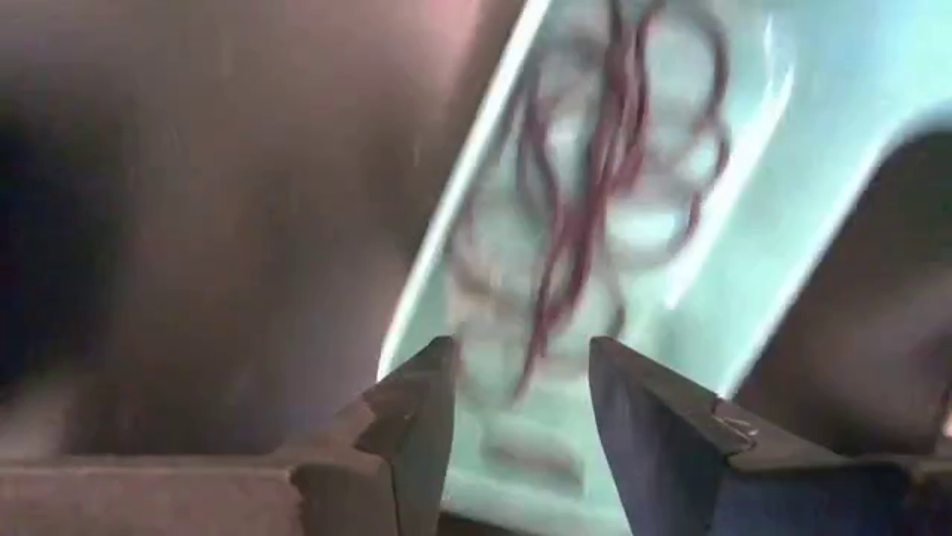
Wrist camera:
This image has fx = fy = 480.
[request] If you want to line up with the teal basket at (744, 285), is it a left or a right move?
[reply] right
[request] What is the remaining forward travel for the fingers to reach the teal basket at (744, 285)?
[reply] approx. 5.6cm
